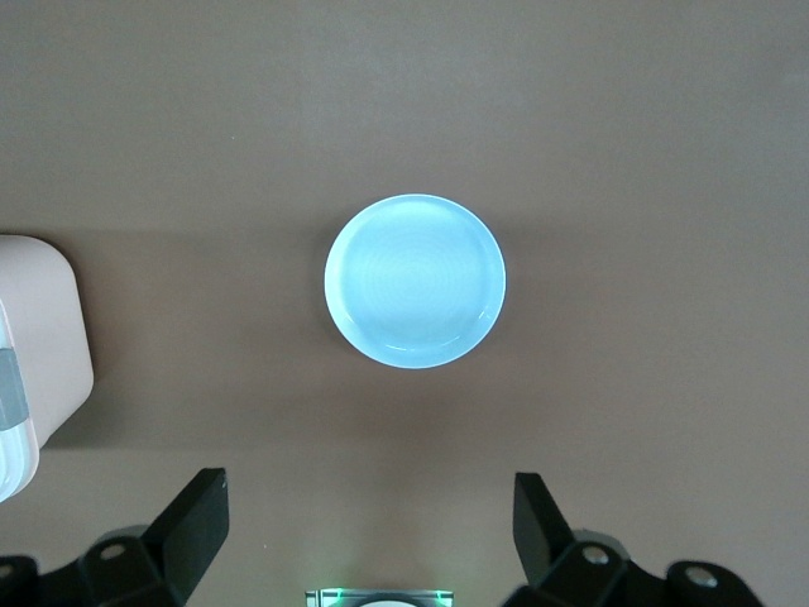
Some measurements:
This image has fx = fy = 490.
Relative to the gripper's current aim, how far over and up or down is the light blue plate seen at x=413, y=266?
Right 0.8 in and up 2.4 in
Would moving the gripper 30 in in its pointing direction leave it still before the light blue plate seen at x=413, y=266? Answer yes or no.
No
